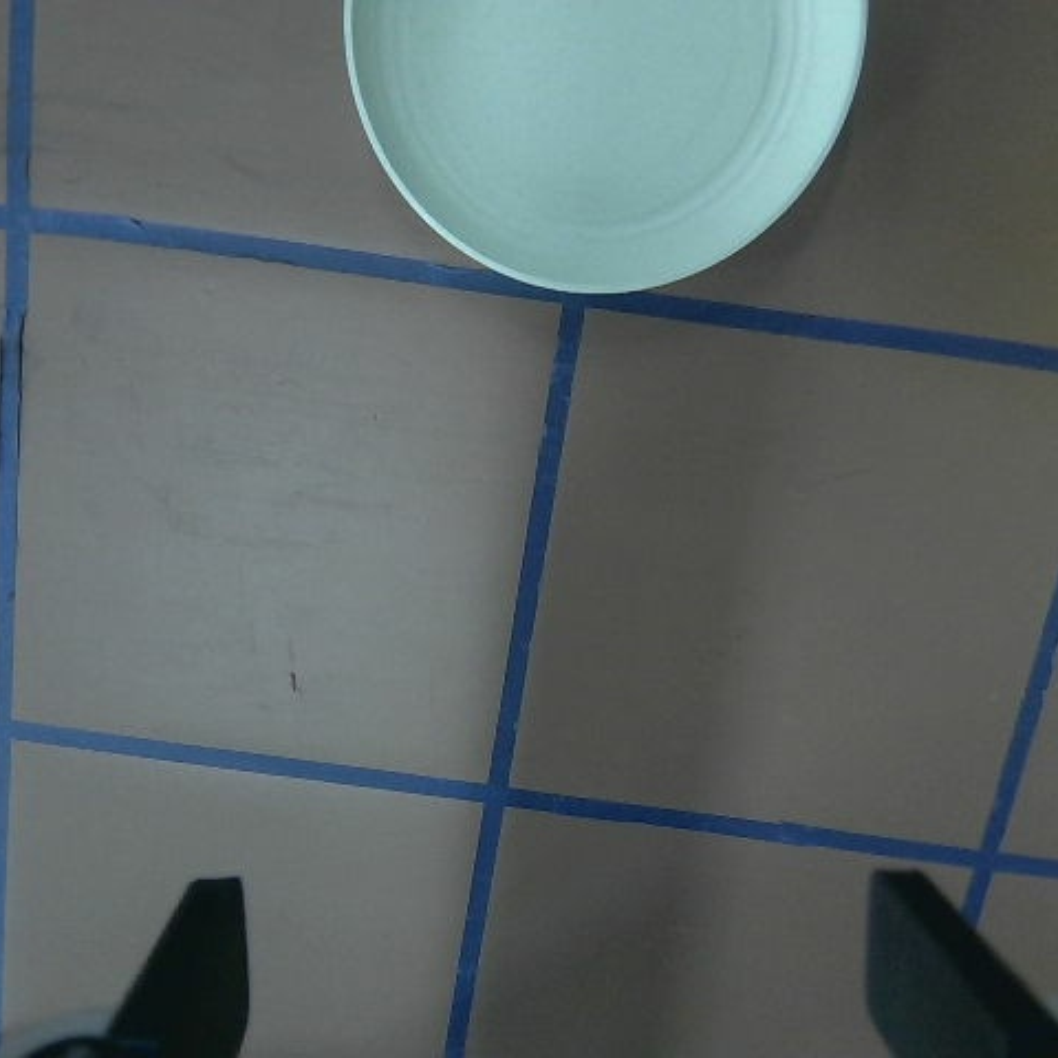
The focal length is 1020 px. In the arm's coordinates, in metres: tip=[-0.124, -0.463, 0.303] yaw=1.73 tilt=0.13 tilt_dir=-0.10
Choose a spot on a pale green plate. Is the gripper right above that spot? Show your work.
Pale green plate: at (594, 144)
Spot straight below the gripper: (521, 505)
Gap right in the image ~ 0.030 m
Gap up in the image ~ 0.153 m
Image right, in the arm's axes = (cos(yaw), sin(yaw)) = (cos(1.73), sin(1.73)) = (-0.159, 0.987)
Image up, in the arm's axes = (-sin(yaw), cos(yaw)) = (-0.987, -0.159)
Move = gap right * image right + gap up * image up = 0.030 * (-0.159, 0.987) + 0.153 * (-0.987, -0.159) = (-0.156, 0.005) m
Goal = tip + move = (-0.124, -0.463) + (-0.156, 0.005) = (-0.280, -0.458) m
Length of the move = sqrt((-0.156)**2 + 0.005**2) = 0.156 m
Lined up (within 0.02 m)? 0.156 >= 0.02, so no
